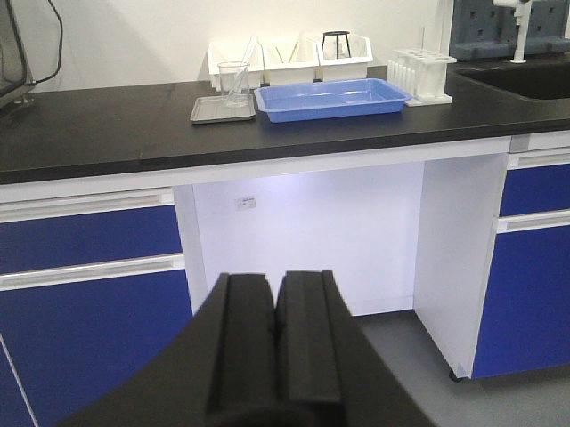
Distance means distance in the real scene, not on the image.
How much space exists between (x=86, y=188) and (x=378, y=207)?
824mm

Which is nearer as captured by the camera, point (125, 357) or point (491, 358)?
point (125, 357)

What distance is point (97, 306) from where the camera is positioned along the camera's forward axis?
892mm

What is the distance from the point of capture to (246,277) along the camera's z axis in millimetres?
119

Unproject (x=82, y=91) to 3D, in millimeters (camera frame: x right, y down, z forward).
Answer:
(-603, -329, 1378)

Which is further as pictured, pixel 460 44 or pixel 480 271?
pixel 460 44

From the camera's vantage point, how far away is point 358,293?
4.643 feet

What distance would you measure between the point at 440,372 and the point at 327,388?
53.07 inches

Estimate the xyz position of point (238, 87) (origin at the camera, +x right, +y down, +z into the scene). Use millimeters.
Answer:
(-88, -259, 1046)

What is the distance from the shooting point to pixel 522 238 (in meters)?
0.96

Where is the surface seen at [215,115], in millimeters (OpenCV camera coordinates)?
(-138, -186, 1008)

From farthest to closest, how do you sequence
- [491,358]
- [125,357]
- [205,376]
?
[491,358] → [125,357] → [205,376]

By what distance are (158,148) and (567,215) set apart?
33.98 inches

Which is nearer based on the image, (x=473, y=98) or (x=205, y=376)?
(x=205, y=376)

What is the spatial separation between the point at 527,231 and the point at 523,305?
20.5cm

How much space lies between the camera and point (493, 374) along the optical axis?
1.13 metres

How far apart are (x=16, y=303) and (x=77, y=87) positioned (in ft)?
2.60

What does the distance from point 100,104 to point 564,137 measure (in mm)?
1092

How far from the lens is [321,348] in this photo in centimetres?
8.4

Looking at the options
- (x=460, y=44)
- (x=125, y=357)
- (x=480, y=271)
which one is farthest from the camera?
(x=460, y=44)

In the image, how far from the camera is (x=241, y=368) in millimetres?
82

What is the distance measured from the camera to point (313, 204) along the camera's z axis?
1267 mm

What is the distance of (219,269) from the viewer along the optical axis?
1318mm
